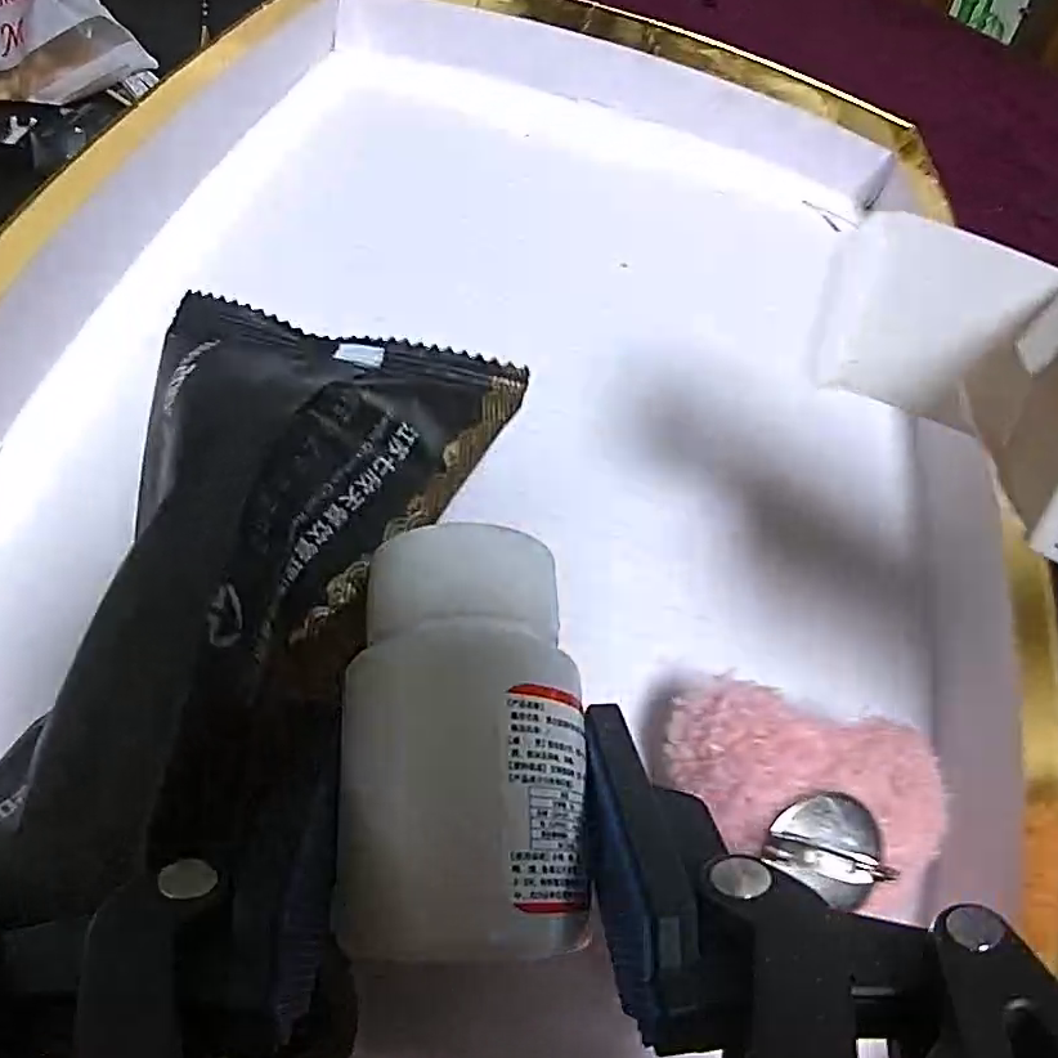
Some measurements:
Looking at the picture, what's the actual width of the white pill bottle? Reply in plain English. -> Best guess: 0.032 meters.
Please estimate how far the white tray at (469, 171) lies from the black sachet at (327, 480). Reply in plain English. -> That's roughly 0.157 meters.
